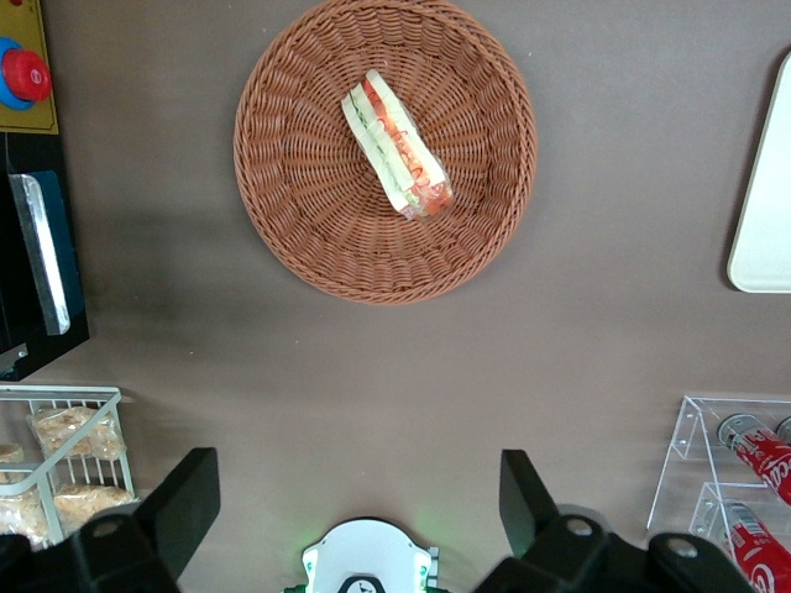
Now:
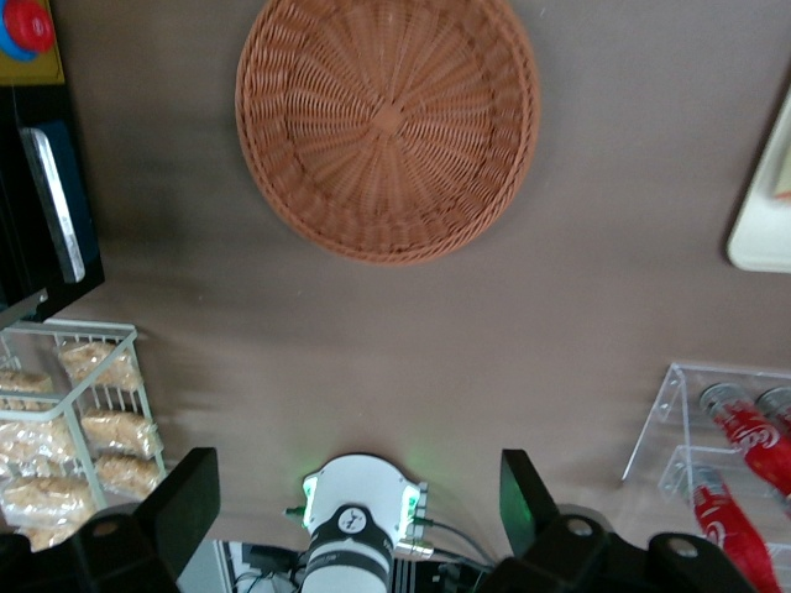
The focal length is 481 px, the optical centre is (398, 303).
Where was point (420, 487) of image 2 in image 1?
[431, 553]
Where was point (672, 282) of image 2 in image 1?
[677, 310]
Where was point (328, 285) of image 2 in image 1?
[327, 333]
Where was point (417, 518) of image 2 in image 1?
[429, 588]
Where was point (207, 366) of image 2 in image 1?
[196, 428]
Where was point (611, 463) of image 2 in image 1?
[633, 510]
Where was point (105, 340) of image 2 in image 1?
[86, 404]
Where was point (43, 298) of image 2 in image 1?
[23, 354]
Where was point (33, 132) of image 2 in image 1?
[24, 178]
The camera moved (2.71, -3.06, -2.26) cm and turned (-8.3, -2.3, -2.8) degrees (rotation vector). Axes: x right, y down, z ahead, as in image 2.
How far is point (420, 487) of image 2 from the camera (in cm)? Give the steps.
In image 1: (431, 553)
Lens distortion: small
Corrected for the turn = (431, 553) rotated by (8.3, 2.3, 2.8) degrees = (438, 472)
Parallax in x = 438 - 420 = 18 px
Pixels from centre = 438 - 398 = 40 px
Depth = (focal length × move right - pixels from centre × move ahead) / parallax = (481 × 2.71 - 40 × (-2.26)) / 18 = (1303.51 - (-90.4)) / 18 = 1393.91 / 18 = 77.4 cm
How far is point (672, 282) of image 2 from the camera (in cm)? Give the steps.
In image 1: (677, 310)
Lens distortion: small
Corrected for the turn = (677, 310) rotated by (8.3, 2.3, 2.8) degrees = (706, 254)
Parallax in x = 706 - 672 = 34 px
Pixels from centre = 706 - 398 = 308 px
Depth = (focal length × move right - pixels from centre × move ahead) / parallax = (481 × 2.71 - 308 × (-2.26)) / 34 = (1303.51 - (-696.08)) / 34 = 1999.59 / 34 = 58.8 cm
